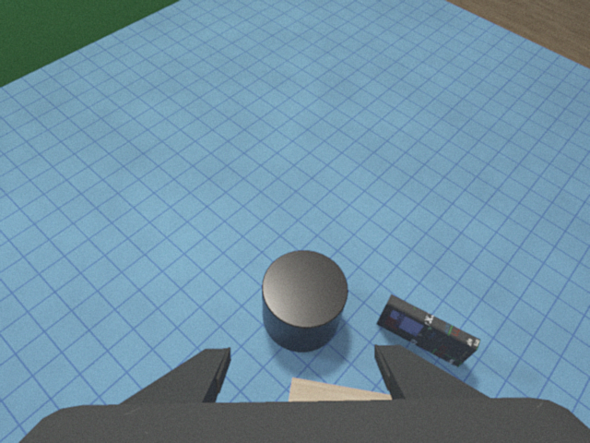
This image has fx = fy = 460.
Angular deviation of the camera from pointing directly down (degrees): 35
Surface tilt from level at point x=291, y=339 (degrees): 90
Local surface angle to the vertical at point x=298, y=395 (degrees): 90
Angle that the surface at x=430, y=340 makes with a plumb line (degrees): 0
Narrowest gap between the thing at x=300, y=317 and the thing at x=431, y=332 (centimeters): 2.5
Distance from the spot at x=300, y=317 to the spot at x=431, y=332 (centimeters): 8.2
